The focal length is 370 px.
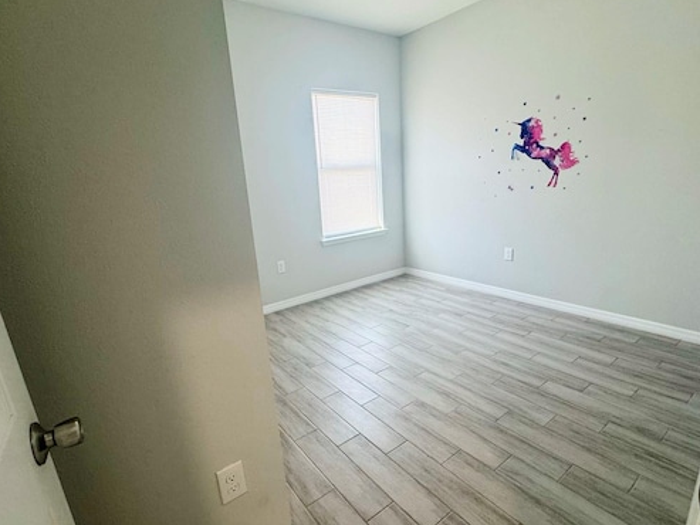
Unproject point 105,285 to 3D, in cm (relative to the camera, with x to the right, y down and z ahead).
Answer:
(-54, 5, 81)

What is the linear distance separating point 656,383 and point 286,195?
3092 millimetres

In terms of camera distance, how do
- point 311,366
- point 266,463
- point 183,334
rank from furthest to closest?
point 311,366 > point 266,463 > point 183,334

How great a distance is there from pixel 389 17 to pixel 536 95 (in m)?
1.52

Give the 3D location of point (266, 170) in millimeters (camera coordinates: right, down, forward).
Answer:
(-764, -824, 3380)

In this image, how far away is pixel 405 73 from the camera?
4050 millimetres

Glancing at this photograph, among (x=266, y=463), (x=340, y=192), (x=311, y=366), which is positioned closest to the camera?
(x=266, y=463)

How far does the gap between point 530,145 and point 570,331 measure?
5.15ft

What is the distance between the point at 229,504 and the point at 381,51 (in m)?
4.12

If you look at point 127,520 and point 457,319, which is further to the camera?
point 457,319

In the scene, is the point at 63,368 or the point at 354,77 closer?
the point at 63,368

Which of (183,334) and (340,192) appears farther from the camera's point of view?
(340,192)

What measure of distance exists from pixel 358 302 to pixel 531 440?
7.22ft

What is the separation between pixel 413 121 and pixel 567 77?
5.12ft

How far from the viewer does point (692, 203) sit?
8.05 ft

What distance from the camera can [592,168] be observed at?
2852 millimetres

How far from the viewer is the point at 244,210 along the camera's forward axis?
959 mm

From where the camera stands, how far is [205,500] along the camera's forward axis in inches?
40.3

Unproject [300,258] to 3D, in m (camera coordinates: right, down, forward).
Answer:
(-0.51, -0.03, 3.73)

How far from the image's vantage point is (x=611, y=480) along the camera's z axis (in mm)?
1500

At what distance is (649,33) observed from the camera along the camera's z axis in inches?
97.0

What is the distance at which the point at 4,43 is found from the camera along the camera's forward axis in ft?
2.17

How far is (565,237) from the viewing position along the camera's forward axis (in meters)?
3.11
